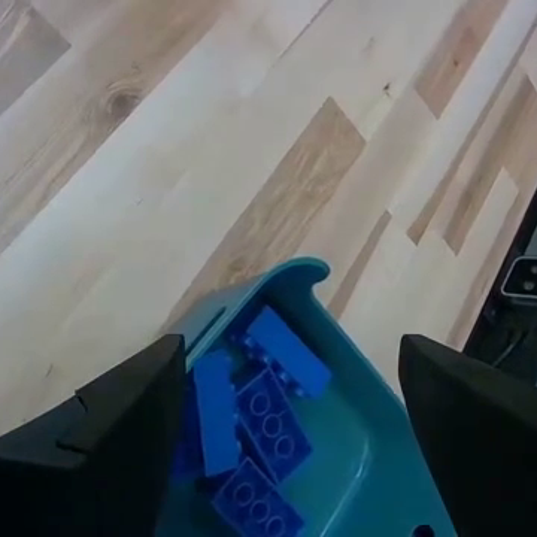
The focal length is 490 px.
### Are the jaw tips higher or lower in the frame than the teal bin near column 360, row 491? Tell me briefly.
In the frame, the jaw tips appear higher than the teal bin near column 360, row 491.

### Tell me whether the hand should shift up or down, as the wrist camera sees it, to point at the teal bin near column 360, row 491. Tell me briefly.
Head down to aim at the teal bin.

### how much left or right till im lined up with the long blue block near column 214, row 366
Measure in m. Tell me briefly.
Just about 0.026 metres left.

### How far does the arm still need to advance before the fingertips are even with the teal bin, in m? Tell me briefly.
Roughly 0.162 metres.

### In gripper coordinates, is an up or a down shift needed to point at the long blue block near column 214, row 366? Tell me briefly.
It's down in the gripper's frame.

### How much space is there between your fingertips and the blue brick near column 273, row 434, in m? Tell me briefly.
Looks like 0.179 metres.

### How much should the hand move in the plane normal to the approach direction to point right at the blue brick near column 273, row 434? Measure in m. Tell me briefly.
Go 0.007 metres right and 0.124 metres down.

